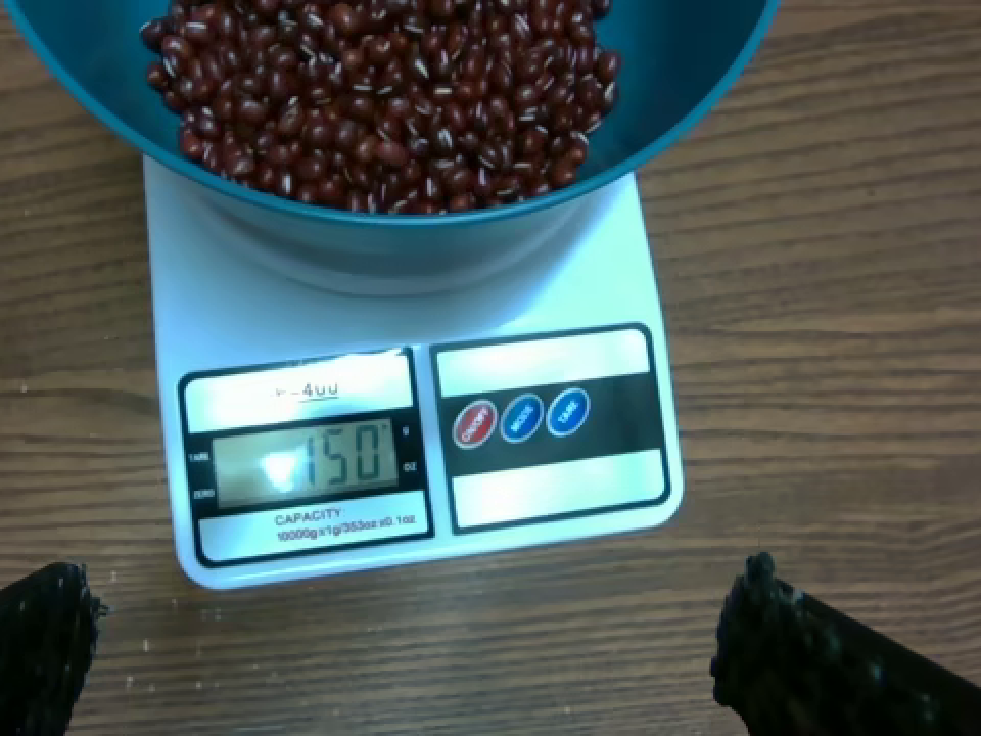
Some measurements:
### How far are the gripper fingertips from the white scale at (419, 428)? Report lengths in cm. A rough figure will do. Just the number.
10

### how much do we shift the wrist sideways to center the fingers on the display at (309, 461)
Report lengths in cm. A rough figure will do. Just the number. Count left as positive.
3

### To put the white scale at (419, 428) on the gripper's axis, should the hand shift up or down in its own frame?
down

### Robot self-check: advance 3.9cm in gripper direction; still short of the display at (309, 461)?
Yep

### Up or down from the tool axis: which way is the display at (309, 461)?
down

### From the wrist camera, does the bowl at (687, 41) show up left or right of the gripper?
right

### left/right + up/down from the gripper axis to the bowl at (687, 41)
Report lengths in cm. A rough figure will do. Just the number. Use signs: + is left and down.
(-6, -7)

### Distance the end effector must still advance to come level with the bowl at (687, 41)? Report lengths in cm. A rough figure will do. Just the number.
10

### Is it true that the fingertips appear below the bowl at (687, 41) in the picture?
Yep

